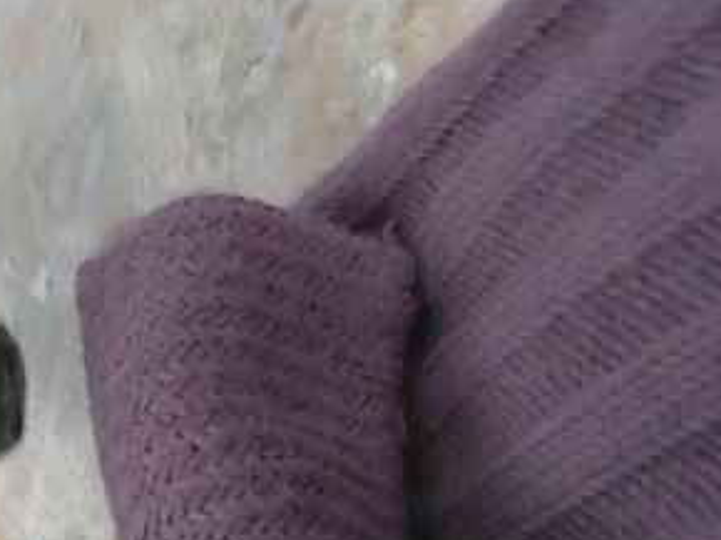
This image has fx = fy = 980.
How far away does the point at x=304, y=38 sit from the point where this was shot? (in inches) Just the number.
5.5
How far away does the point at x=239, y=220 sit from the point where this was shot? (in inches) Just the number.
3.6
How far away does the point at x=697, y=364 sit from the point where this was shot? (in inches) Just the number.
2.8
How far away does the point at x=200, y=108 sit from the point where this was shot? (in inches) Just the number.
6.4
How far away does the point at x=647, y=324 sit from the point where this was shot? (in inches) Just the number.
2.9
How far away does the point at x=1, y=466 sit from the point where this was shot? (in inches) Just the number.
8.7
